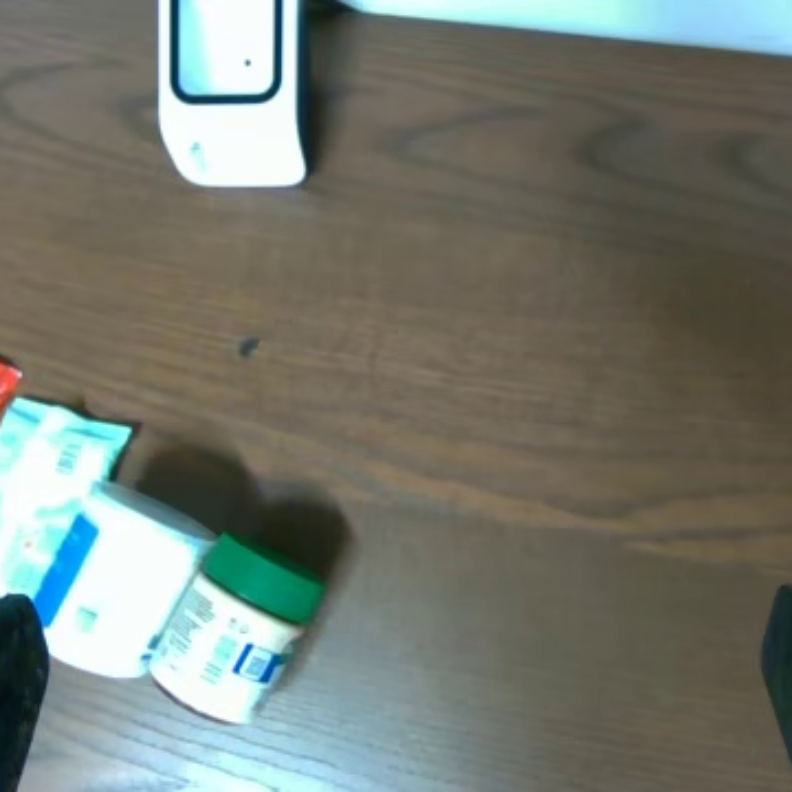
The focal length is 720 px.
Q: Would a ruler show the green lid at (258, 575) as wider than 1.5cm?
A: yes
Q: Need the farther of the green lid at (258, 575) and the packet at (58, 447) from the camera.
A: the packet
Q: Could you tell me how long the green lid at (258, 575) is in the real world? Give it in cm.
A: roughly 6.6cm
